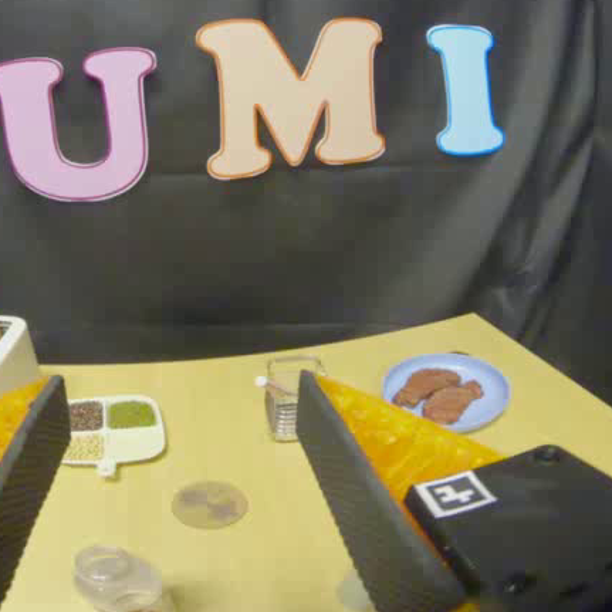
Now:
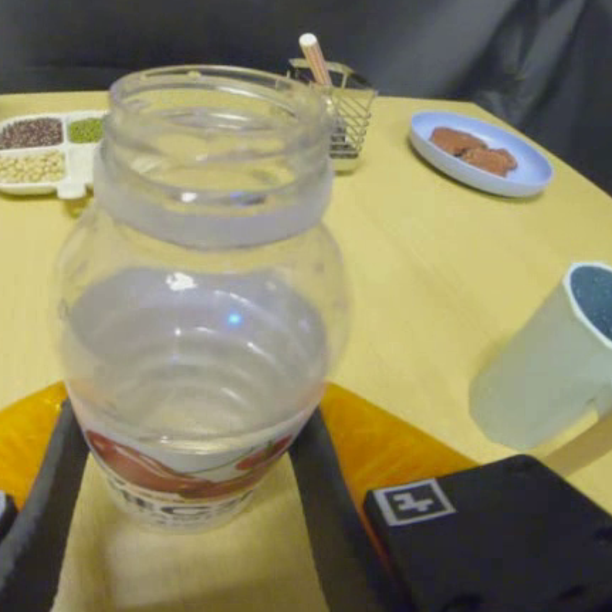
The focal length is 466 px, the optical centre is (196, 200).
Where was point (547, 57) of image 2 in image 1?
[553, 237]
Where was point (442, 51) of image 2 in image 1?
[444, 270]
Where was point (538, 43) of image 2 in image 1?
[543, 225]
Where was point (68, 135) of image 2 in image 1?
[107, 419]
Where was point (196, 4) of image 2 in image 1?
[214, 271]
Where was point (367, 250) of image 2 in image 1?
[307, 508]
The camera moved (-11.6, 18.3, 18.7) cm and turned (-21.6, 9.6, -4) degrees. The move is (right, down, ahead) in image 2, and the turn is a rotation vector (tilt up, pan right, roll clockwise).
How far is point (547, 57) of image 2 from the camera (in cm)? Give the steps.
Same point in image 1: (553, 237)
Lens distortion: too large to triangulate
Depth by eye ≈ 82.8 cm
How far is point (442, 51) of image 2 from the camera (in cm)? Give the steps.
Same point in image 1: (444, 270)
Lens distortion: too large to triangulate
Depth by eye ≈ 80.5 cm
